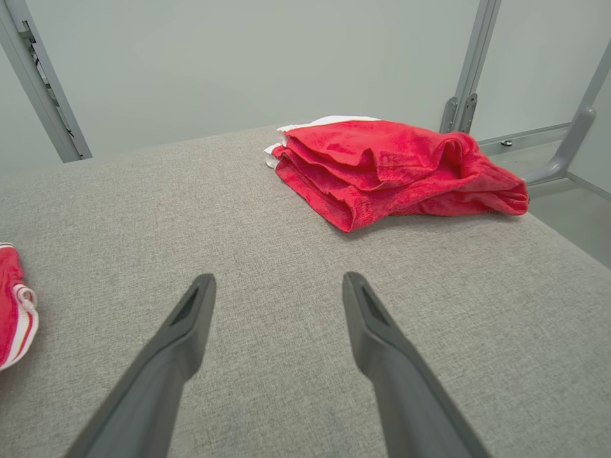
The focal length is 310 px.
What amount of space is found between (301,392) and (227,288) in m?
0.076

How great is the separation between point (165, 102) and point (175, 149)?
34.3 centimetres

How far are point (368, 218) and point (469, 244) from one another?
76 mm

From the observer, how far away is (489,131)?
1.091 meters

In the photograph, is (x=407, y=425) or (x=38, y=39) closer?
(x=407, y=425)

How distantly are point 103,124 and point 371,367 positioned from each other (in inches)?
29.32

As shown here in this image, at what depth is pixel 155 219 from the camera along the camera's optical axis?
0.812 feet

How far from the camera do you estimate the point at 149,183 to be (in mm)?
297

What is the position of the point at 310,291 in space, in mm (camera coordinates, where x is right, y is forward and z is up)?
(3, 197, -39)

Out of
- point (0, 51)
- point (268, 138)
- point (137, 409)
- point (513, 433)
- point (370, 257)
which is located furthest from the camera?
point (0, 51)

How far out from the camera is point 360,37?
735 mm

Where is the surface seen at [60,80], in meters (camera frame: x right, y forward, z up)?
(-0.469, 0.547, 0.286)

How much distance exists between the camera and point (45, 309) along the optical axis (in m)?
0.176

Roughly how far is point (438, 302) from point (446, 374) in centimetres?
4.5

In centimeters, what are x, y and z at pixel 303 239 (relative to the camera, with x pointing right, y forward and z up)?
(-0.2, 23.3, -0.8)

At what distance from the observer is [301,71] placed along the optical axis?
2.380 ft

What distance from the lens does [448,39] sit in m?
0.832

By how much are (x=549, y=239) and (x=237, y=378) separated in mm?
243

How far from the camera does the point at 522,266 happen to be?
225mm

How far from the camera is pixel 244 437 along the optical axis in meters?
0.136

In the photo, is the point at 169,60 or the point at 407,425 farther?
the point at 169,60

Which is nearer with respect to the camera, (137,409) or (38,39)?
(137,409)

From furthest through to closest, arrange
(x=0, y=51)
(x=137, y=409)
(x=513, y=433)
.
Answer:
(x=0, y=51) > (x=513, y=433) > (x=137, y=409)
